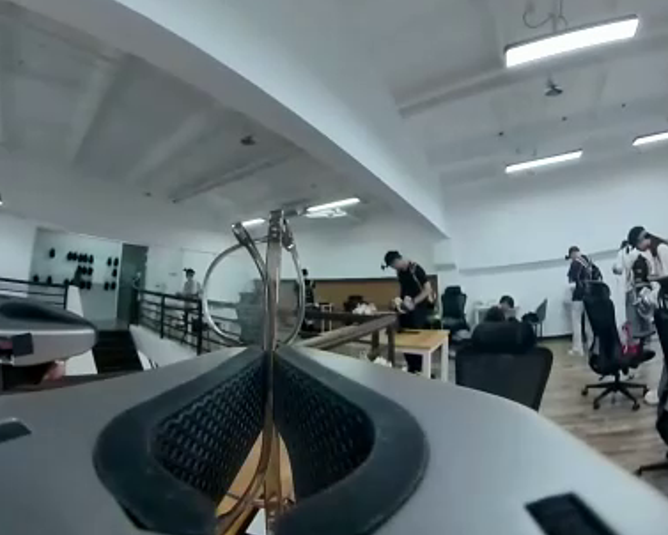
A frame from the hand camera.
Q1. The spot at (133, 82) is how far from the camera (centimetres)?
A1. About 218.0 cm from the camera.

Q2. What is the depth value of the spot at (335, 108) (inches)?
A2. Roughly 66.6 in.

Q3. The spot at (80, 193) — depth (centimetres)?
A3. About 405.1 cm.

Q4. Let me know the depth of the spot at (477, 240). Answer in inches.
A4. I'd estimate 211.2 in.

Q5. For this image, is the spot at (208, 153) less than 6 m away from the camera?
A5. yes

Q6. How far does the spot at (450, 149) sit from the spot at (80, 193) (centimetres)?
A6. Just about 767.8 cm.

